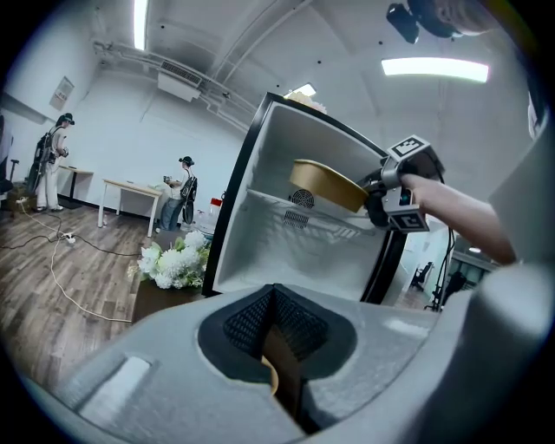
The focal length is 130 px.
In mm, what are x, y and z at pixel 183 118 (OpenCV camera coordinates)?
(-2124, -2379, 2220)

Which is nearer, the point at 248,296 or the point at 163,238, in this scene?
the point at 248,296

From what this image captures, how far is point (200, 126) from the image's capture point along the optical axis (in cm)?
249.6

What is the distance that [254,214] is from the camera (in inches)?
17.86

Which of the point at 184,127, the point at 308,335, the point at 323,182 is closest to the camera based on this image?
the point at 308,335

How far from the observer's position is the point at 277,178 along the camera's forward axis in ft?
1.490

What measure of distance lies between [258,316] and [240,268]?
0.985ft

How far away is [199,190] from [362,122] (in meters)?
4.323

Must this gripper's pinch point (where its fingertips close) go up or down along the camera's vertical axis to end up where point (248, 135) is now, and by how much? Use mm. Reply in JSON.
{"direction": "up", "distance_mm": 219}

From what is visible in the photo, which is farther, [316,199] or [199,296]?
[316,199]

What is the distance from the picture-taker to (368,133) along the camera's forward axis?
8.673 ft

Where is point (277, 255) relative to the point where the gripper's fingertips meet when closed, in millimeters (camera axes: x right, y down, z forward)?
(4, 76, 363)

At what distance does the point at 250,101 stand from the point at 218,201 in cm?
362.5

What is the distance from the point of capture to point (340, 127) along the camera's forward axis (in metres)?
0.252

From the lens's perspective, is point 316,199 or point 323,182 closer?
point 323,182

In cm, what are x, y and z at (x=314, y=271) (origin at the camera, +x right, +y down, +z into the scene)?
(16.0, 20.8, 49.7)

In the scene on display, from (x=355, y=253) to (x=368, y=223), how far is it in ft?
0.338

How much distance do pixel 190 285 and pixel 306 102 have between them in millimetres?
542

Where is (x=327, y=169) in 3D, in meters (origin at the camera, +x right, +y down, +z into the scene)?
(0.089, -0.086, 0.206)

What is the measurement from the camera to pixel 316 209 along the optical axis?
482 mm

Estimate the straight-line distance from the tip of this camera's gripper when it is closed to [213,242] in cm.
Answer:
17.6

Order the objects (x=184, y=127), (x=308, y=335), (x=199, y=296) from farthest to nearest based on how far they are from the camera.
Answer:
(x=184, y=127) > (x=199, y=296) > (x=308, y=335)

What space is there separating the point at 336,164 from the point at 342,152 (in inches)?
2.97

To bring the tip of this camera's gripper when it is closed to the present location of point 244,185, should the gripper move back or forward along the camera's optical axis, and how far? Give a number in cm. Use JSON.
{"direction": "forward", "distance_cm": 13.2}

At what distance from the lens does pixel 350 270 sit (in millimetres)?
367

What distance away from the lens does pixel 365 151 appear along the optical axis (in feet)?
0.909

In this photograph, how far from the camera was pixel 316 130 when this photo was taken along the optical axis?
27.5cm
